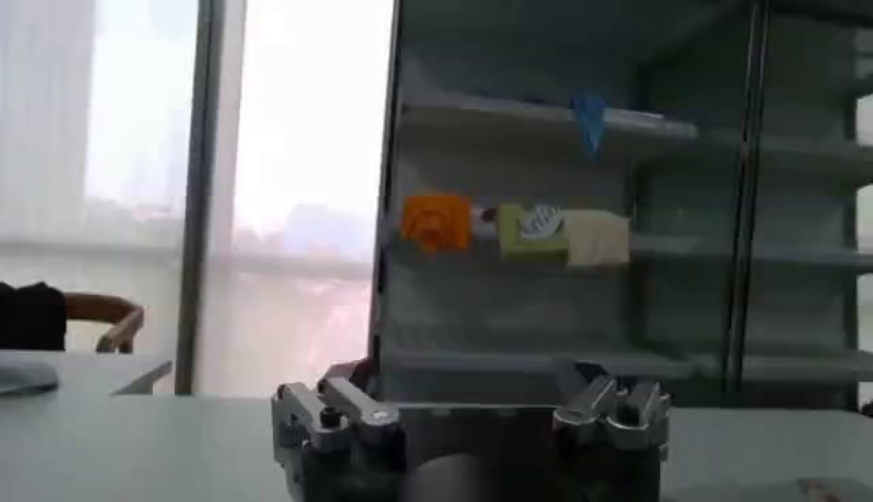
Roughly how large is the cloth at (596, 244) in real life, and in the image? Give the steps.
Actual size ≈ 15.4 cm
Opposite edges: (596, 210), (596, 265)
Apparent size = 265 − 210 = 55 px
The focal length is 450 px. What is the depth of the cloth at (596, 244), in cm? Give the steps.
Depth = focal length × actual size / apparent size = 450 × 15.4 / 55 = 126.0 cm
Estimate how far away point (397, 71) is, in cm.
154.2
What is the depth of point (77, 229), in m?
1.66
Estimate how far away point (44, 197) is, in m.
1.64
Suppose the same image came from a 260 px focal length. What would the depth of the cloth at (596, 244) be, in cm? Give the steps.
Depth = focal length × actual size / apparent size = 260 × 15.4 / 55 = 72.8 cm
